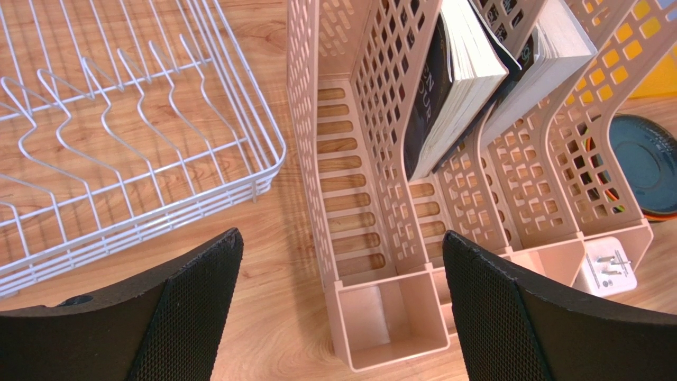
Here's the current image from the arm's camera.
Q1. how far r the fingers from the rack near [142, 138]
Round it.
A1. about 33 cm

